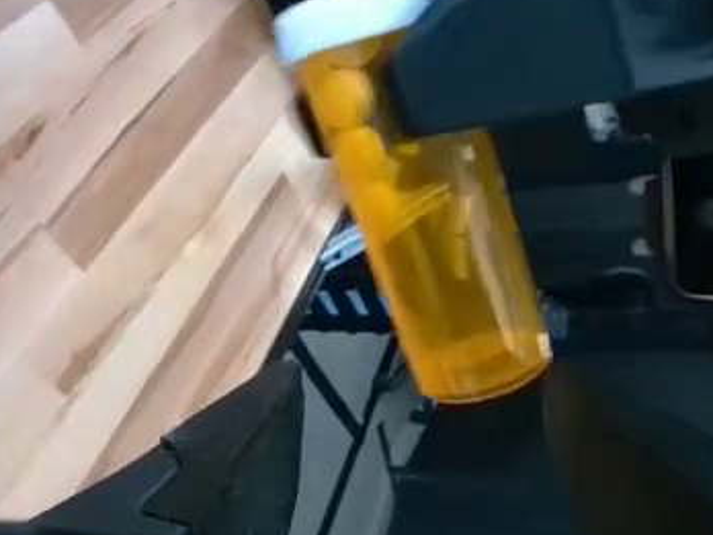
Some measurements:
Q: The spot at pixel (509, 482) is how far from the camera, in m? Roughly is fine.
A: 2.41m
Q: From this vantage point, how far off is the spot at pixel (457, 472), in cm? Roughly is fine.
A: 251cm
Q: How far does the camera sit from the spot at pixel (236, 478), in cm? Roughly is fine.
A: 7cm
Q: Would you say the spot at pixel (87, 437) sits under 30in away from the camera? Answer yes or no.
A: Yes
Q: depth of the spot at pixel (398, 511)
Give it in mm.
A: 2503mm
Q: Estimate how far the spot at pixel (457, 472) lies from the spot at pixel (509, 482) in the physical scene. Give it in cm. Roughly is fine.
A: 20cm
